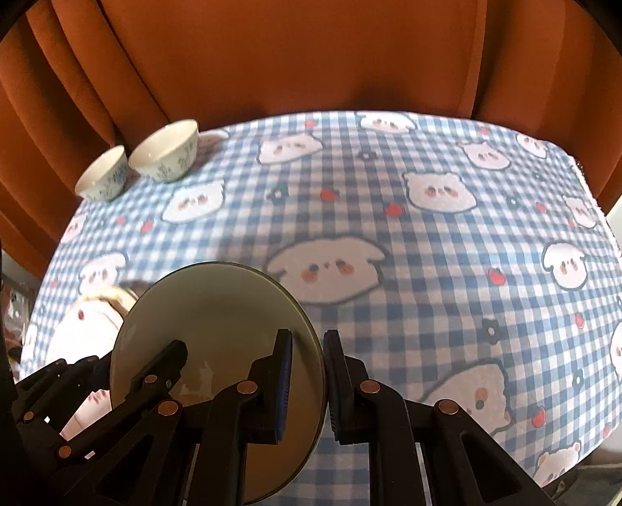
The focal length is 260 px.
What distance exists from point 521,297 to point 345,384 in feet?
0.85

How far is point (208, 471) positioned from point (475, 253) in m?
0.30

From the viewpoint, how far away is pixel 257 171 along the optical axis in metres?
0.35

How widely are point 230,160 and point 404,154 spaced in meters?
0.27

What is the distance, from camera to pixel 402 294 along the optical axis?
228mm

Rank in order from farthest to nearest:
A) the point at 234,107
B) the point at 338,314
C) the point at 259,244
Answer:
the point at 234,107
the point at 259,244
the point at 338,314

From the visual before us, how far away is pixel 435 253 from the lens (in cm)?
25.0

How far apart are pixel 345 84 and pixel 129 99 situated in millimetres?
408

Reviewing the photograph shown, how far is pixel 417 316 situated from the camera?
0.706 feet

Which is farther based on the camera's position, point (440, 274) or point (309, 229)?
point (309, 229)

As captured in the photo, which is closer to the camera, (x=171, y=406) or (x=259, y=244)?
(x=171, y=406)

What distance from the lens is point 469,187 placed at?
0.994 ft

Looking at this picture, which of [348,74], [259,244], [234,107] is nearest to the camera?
[259,244]

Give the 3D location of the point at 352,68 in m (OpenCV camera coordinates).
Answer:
(0.072, -0.320, 0.353)

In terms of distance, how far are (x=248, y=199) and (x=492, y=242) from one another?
0.31 metres

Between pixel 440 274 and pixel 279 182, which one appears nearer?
pixel 440 274

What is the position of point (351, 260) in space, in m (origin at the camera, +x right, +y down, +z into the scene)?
(0.040, 0.007, 0.254)

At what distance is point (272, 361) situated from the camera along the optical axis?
9.0 centimetres

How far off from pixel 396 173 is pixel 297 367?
0.30m

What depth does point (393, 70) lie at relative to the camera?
345 mm

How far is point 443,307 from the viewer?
216 mm

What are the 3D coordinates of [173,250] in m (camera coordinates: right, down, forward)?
(-0.172, -0.005, 0.287)

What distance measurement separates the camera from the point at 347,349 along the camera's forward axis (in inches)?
8.09
